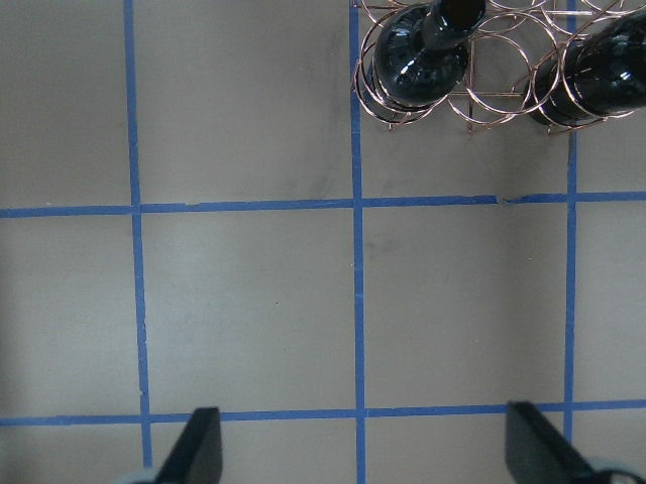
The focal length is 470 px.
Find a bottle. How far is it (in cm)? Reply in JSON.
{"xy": [604, 68], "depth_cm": 35.8}
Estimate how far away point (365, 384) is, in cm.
53.1
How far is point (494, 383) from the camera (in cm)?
53.2
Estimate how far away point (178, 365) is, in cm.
52.7
